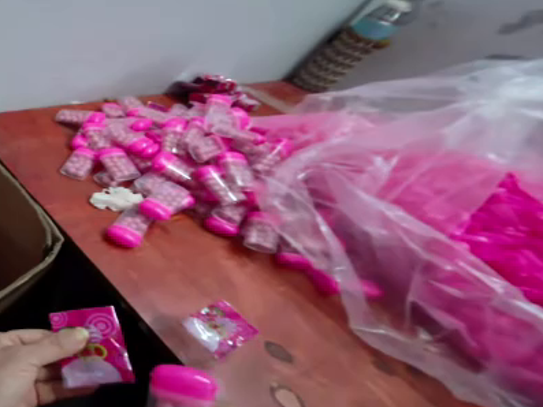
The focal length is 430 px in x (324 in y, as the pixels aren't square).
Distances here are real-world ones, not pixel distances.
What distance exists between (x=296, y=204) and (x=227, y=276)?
0.14 meters

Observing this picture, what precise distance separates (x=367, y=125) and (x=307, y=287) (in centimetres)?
28.0

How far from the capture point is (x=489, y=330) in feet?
1.94

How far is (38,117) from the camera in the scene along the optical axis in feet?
1.92

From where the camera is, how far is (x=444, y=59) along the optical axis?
114.1 cm

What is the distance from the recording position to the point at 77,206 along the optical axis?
490 millimetres

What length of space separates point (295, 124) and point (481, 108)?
0.17 meters

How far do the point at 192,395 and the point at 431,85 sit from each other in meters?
0.57

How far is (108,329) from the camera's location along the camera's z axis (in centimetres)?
31.6

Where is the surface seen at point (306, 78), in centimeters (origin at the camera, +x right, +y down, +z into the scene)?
(7.2, -37.3, 114.4)

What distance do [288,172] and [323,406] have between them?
0.32 meters

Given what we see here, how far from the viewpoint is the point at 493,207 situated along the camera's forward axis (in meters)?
0.71

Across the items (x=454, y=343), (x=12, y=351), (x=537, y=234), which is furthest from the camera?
(x=537, y=234)

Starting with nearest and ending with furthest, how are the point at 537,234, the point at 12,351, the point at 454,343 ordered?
the point at 12,351 < the point at 454,343 < the point at 537,234

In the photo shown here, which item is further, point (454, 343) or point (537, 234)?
point (537, 234)

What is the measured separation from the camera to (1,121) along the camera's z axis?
534mm

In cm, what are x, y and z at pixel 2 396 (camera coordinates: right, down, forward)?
(-14.7, 16.4, 23.3)

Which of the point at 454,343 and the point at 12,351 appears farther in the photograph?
the point at 454,343

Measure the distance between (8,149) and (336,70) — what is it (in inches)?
32.52

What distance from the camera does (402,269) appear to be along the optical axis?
0.57m

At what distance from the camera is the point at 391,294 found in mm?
590

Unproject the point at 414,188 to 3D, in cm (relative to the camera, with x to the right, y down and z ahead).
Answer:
(13.3, -2.4, 62.0)
